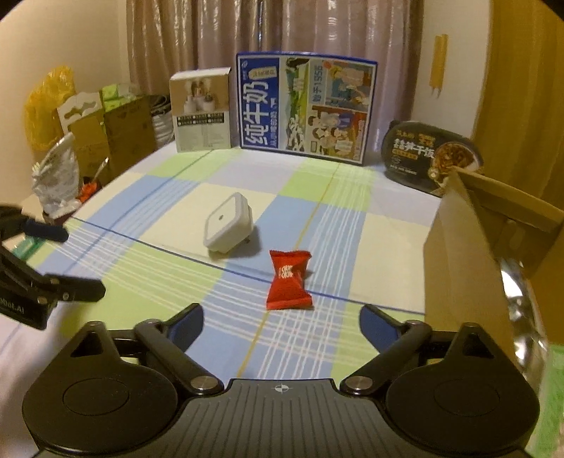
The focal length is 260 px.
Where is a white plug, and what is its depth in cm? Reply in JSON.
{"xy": [227, 227], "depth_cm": 29.1}
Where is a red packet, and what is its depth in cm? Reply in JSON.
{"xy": [289, 280], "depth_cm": 26.3}
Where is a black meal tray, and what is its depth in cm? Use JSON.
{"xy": [428, 158], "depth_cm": 42.4}
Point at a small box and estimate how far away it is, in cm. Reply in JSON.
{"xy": [201, 109], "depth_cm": 50.6}
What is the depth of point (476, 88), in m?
0.429
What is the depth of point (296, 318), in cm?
25.5
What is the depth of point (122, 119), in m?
0.956
